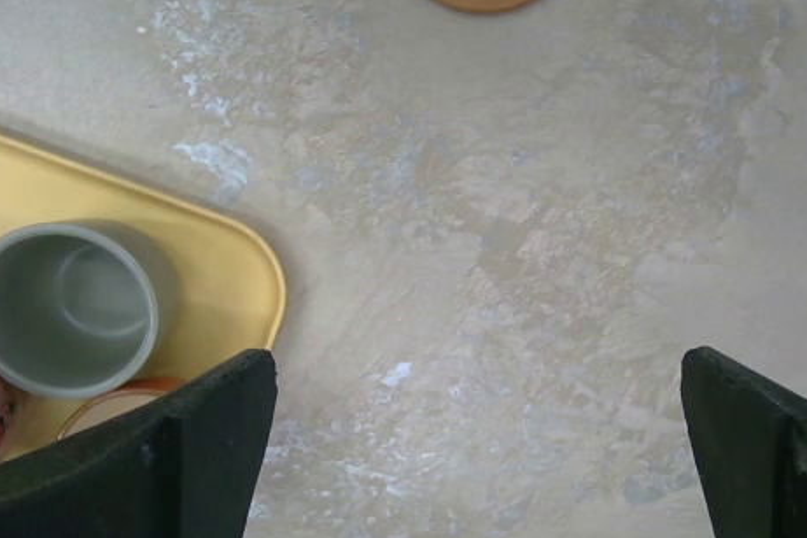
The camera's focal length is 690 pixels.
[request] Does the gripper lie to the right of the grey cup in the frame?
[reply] Yep.
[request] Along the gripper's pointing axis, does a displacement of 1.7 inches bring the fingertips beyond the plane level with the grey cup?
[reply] Nope.
